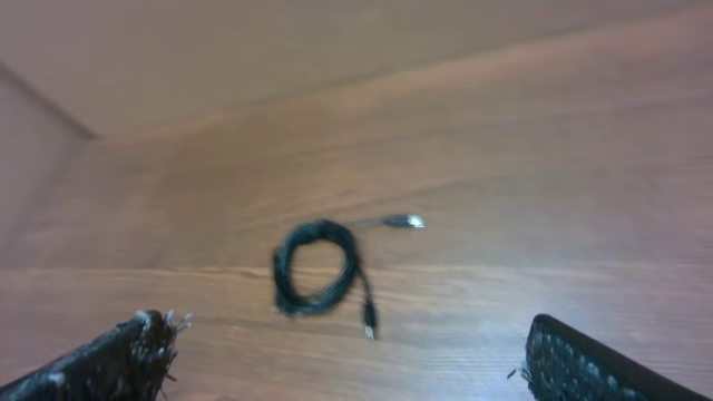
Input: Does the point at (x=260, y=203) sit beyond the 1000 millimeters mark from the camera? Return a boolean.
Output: False
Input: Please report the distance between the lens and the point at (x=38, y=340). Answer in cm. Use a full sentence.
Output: The distance between the lens and the point at (x=38, y=340) is 60.7 centimeters.
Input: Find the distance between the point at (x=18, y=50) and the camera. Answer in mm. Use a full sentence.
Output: Measured from the camera, the point at (x=18, y=50) is 752 millimeters away.
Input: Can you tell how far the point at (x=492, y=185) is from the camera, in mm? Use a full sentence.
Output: The distance from the camera to the point at (x=492, y=185) is 452 millimeters.
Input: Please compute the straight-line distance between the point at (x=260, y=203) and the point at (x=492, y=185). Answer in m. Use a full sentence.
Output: The point at (x=260, y=203) and the point at (x=492, y=185) are 0.355 meters apart.
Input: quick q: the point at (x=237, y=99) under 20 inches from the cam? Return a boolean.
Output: False
